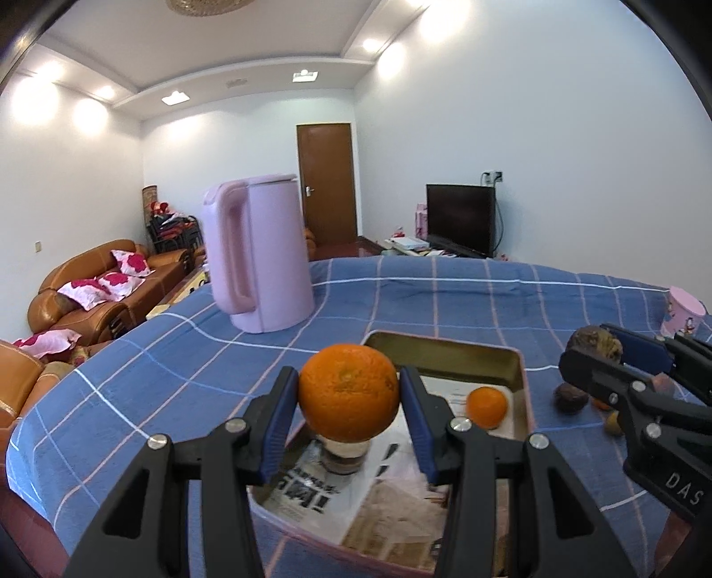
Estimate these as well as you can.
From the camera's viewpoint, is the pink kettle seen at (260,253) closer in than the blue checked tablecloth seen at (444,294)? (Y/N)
Y
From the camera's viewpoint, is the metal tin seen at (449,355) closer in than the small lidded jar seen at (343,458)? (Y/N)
N
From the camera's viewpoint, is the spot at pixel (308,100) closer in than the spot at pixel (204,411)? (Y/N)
N
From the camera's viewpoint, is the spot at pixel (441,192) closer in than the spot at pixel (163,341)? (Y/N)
N
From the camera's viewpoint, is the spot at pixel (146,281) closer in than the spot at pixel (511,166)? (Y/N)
N
